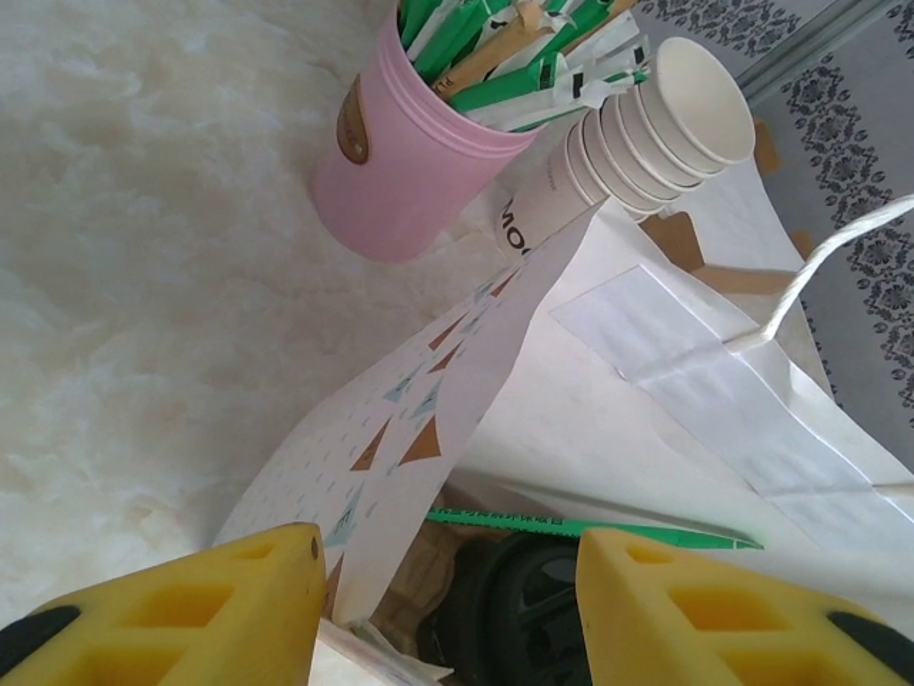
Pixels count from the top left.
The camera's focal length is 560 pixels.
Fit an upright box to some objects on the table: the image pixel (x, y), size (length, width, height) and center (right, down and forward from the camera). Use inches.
- pink cup: [402, 166]; [3.7, 1.2, 5.9]; [-1.6, -4.0, 13.9] in

